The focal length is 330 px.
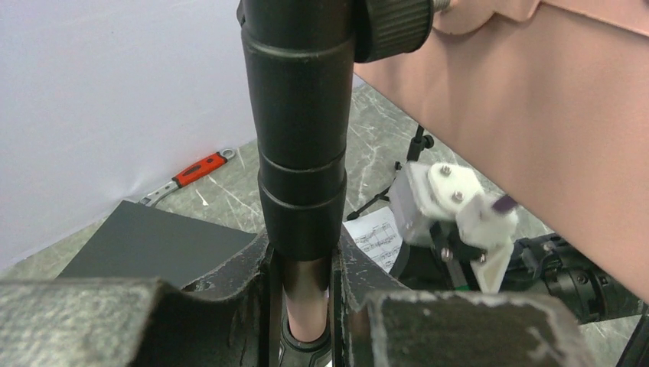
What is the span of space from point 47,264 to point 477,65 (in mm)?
684

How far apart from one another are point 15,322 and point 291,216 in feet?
0.211

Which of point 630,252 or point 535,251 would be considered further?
point 535,251

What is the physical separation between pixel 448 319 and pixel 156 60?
0.598m

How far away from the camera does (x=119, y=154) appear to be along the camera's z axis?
56.3 cm

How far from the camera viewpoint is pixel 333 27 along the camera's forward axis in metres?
0.066

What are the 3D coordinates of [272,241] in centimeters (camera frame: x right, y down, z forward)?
(-1.5, 1.7, 10.1)

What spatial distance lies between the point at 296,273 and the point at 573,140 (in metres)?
0.084

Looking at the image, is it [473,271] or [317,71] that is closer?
[317,71]

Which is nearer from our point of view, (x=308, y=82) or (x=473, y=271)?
(x=308, y=82)

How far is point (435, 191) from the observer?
0.528ft

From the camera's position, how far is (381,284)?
2.91 inches

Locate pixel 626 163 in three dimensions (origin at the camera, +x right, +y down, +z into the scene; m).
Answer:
(0.076, -0.006, 0.082)

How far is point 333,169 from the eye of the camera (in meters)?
0.088

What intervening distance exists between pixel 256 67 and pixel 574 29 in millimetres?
79

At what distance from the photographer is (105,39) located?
0.459 m

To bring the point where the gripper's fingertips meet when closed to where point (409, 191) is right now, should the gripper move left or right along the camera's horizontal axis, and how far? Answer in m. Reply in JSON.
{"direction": "right", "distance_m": 0.050}

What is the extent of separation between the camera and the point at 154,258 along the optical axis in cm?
49.5

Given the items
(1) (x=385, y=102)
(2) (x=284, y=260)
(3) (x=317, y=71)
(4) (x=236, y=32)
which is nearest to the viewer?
(3) (x=317, y=71)

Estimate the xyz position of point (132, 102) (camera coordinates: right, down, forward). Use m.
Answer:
(-0.310, -0.135, 0.530)

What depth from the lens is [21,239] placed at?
53.0cm

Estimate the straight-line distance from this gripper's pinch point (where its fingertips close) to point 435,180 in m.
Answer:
0.067

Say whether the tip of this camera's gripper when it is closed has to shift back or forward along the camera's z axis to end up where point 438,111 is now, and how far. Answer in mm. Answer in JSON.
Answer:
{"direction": "back", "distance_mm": 25}

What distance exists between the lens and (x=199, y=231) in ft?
1.735

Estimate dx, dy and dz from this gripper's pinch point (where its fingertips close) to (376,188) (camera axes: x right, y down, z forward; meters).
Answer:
(0.108, -0.012, 0.495)

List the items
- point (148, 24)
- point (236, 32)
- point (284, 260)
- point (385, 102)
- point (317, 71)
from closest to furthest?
point (317, 71) → point (284, 260) → point (148, 24) → point (236, 32) → point (385, 102)

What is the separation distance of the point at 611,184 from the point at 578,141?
0.53 inches
